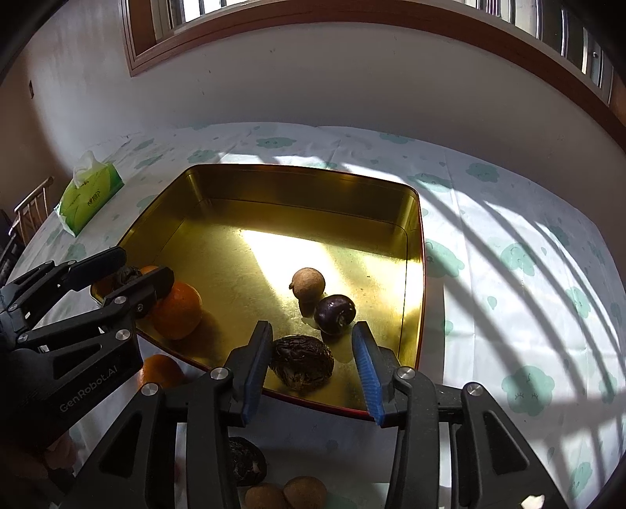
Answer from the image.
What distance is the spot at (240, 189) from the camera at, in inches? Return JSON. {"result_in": 9}
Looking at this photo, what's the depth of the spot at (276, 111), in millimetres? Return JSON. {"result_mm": 500}
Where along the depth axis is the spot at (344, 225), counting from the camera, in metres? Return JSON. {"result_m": 0.23}
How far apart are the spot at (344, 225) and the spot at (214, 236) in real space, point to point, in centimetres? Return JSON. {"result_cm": 13}
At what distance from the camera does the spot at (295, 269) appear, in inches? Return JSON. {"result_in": 8}
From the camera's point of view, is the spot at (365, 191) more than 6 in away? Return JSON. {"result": true}
